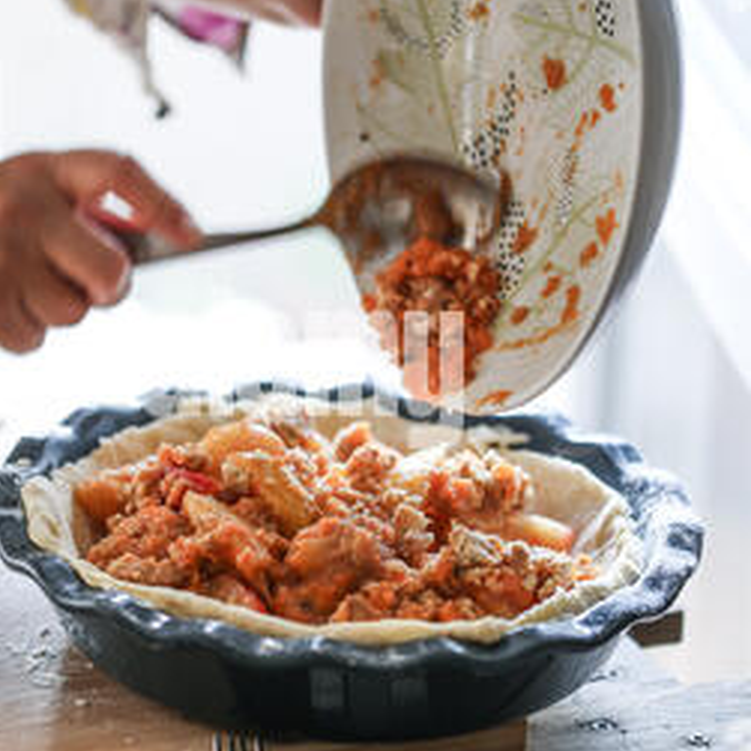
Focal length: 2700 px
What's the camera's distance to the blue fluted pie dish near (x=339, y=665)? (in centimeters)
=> around 95.0 centimeters
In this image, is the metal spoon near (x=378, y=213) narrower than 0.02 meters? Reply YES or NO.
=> NO
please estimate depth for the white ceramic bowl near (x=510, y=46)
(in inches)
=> around 41.5 inches
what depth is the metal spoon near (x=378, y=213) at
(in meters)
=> around 1.081 meters
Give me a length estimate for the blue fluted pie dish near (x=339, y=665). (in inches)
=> around 9.4 inches
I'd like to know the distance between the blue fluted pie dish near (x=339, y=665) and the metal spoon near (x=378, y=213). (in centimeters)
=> around 21.3 centimeters
